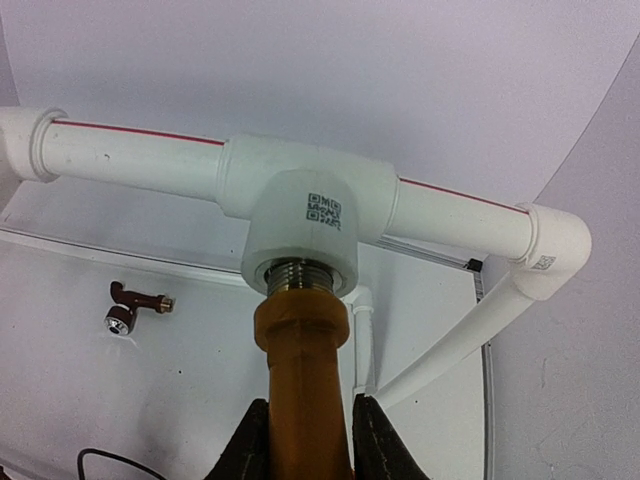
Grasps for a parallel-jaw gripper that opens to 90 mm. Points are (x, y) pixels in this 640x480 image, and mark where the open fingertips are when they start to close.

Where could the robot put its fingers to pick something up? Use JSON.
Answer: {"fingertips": [[134, 340], [136, 288]]}

